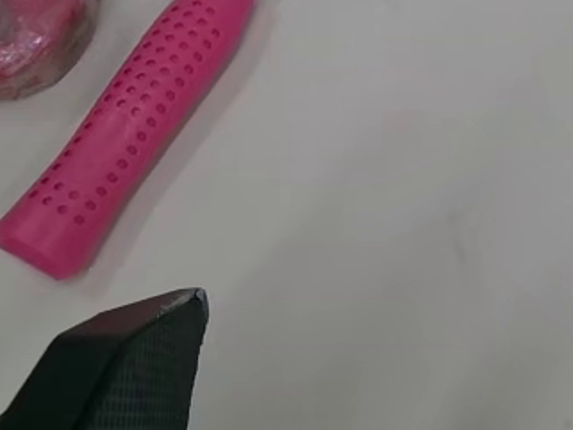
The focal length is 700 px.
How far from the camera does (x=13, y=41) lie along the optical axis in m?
0.205

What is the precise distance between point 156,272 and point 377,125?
8.1cm

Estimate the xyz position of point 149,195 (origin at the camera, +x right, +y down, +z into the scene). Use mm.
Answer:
(-39, -5, 208)

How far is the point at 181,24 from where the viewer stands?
0.207 meters

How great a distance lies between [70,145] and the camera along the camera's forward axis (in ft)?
0.649

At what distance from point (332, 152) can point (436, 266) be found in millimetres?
48

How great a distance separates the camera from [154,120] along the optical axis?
20.0 cm

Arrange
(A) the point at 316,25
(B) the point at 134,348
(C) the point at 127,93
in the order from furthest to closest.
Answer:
(A) the point at 316,25 > (C) the point at 127,93 > (B) the point at 134,348

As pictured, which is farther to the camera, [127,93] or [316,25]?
[316,25]

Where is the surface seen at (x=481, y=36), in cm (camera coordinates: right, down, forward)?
(6.6, -6.1, 23.4)

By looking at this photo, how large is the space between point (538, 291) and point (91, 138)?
0.447 ft

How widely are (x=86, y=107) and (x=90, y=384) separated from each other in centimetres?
16.1

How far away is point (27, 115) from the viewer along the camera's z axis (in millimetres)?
215

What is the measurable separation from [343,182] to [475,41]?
0.229 ft

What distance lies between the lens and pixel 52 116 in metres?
0.216

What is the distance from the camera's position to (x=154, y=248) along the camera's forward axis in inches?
8.04

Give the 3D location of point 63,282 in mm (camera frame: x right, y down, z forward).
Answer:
(-61, 19, 200)

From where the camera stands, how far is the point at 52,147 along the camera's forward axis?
0.698 feet

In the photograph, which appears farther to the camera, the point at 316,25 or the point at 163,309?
the point at 316,25

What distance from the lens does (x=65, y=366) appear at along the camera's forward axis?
7.1cm

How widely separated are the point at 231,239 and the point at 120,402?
137 mm

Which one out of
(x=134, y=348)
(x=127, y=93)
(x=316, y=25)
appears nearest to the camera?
(x=134, y=348)
